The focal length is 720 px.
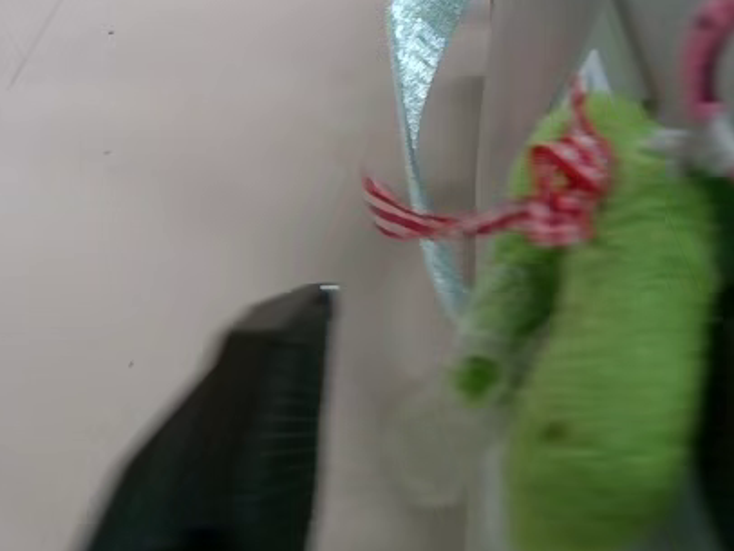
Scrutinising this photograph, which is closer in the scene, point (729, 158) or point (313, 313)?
point (729, 158)

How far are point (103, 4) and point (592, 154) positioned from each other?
0.328m

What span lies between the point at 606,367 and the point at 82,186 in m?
0.240

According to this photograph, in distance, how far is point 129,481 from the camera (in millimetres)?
70

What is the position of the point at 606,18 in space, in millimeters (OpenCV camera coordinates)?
(37, -40, 106)

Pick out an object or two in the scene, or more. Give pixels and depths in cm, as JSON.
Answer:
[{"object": "green plush keychain", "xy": [615, 356], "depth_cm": 7.0}]

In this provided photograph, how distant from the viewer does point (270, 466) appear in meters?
0.070

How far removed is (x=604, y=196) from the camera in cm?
7.7

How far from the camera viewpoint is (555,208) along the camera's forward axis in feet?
0.261

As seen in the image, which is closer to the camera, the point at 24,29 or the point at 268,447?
the point at 268,447

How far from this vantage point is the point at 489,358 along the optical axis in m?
0.089

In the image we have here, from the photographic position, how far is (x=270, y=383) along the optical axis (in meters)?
0.075

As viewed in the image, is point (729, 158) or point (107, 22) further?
point (107, 22)

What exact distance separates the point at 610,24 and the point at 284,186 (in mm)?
155

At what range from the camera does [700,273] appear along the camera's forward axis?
72 mm

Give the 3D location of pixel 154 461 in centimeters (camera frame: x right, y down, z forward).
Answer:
(-2.0, 1.8, 7.1)

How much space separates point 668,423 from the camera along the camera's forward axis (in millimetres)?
68

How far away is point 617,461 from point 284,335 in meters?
0.038
